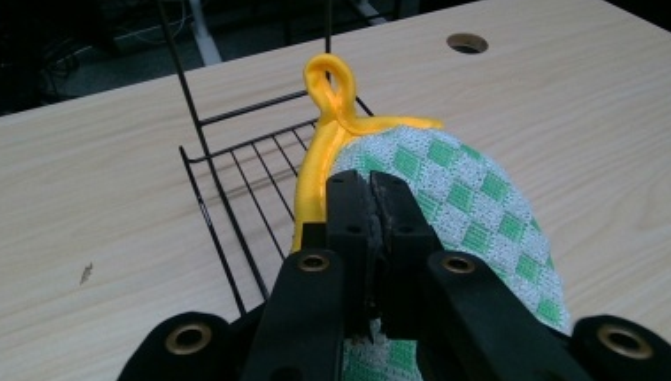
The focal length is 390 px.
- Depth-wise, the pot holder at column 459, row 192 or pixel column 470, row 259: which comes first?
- pixel column 470, row 259
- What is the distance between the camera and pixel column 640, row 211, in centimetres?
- 30.8 centimetres
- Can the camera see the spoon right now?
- no
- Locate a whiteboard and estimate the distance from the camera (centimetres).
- not found
